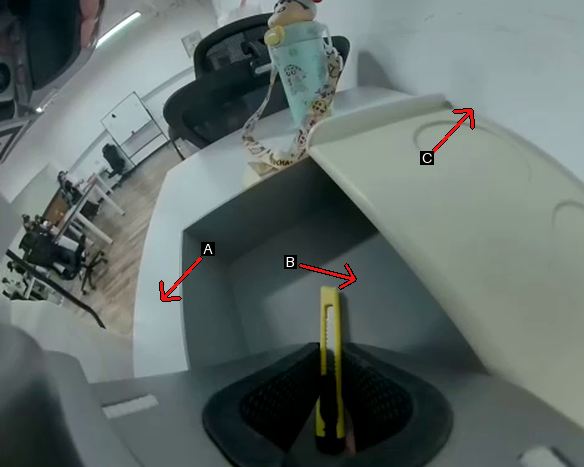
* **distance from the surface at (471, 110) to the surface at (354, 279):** 15 inches.
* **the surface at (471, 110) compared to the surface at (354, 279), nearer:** The surface at (354, 279).
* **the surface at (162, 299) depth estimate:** 7 inches.
